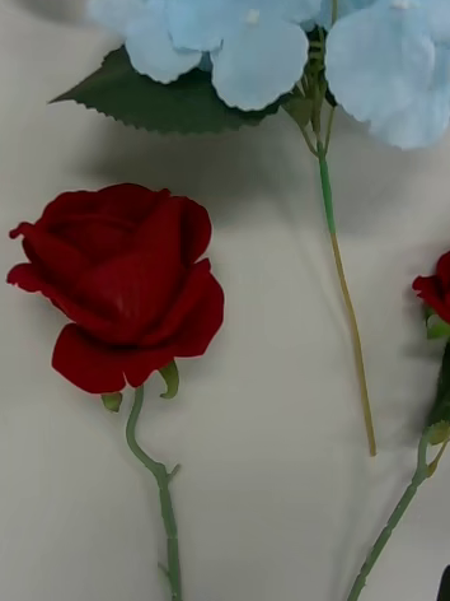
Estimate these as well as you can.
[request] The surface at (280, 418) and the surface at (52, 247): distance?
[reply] About 15.9 cm apart.
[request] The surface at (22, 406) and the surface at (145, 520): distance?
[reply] About 8.9 cm apart.
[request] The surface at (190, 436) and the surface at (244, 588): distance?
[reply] About 9.9 cm apart.
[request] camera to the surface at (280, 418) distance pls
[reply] Looks like 27.7 cm.
